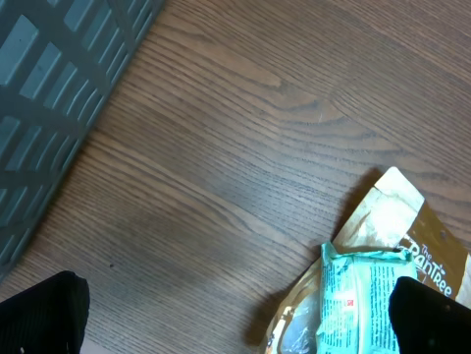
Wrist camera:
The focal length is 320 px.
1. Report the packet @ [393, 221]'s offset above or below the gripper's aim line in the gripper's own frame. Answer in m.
For the arm to point straight at the packet @ [393, 221], its up/down shift in gripper coordinates is 0.078 m down.
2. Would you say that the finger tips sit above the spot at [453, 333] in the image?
Yes.
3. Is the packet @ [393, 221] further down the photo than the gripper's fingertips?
No.
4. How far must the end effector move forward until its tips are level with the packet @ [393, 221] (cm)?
The gripper's remaining advance to be level with the packet @ [393, 221] is 15.3 cm.
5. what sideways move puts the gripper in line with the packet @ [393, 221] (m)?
The left-right offset of the packet @ [393, 221] with respect to the end effector is 0.132 m right.
